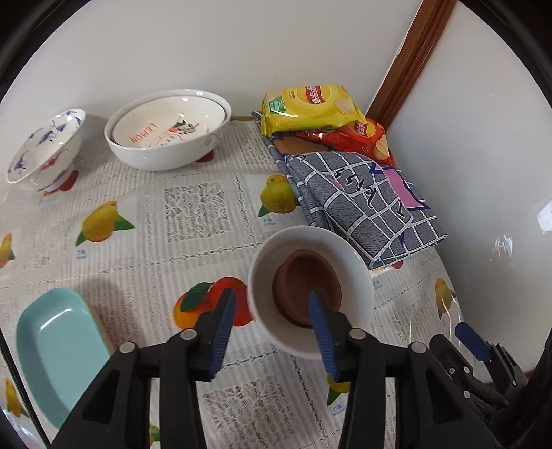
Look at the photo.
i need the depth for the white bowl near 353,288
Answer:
The camera is 20cm from the white bowl near 353,288.
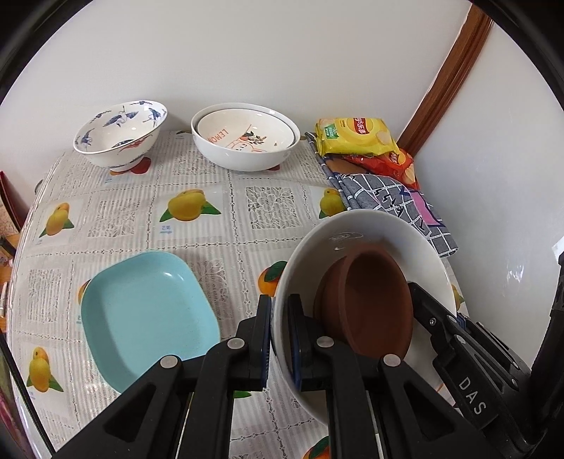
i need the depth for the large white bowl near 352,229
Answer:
The camera is 12cm from the large white bowl near 352,229.
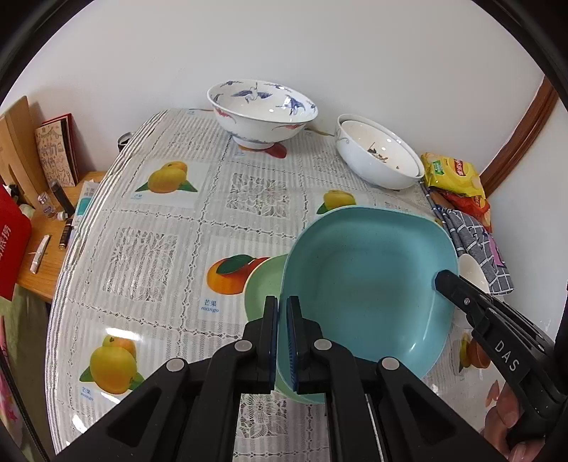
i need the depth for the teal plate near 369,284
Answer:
The camera is 15cm from the teal plate near 369,284.
